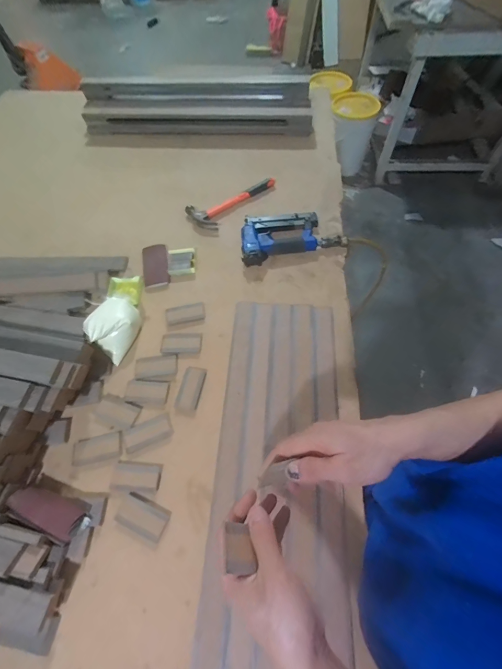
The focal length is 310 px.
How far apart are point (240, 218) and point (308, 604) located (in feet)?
2.46

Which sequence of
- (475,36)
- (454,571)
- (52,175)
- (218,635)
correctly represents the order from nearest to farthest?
(454,571)
(218,635)
(52,175)
(475,36)

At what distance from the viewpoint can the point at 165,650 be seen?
0.42 m

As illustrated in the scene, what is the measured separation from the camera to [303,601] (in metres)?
0.27

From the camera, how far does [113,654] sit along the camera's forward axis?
42.2 centimetres

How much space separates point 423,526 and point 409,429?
0.10 meters

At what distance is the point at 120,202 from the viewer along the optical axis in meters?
0.85

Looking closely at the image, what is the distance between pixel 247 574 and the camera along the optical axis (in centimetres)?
28.2

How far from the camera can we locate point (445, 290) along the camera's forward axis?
1.74 m

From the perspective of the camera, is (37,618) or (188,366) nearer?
(37,618)

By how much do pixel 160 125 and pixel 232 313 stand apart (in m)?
0.78

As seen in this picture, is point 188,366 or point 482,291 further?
point 482,291

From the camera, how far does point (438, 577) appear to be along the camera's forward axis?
0.28 meters

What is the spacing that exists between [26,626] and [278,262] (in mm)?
727

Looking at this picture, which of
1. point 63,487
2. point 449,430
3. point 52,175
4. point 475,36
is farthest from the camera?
point 475,36

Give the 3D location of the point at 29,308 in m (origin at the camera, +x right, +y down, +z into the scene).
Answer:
(-0.467, -0.054, 0.652)

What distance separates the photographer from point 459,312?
1.67 metres

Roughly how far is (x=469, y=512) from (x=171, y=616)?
419 millimetres

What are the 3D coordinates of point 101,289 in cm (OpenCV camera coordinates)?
(-33.2, -9.9, 68.8)

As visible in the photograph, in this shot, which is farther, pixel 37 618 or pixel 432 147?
pixel 432 147

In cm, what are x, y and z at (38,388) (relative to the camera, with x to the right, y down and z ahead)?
(-33.8, 8.6, 49.4)

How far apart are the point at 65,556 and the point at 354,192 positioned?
7.762 feet

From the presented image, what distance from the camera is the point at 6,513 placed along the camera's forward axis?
47.1 cm
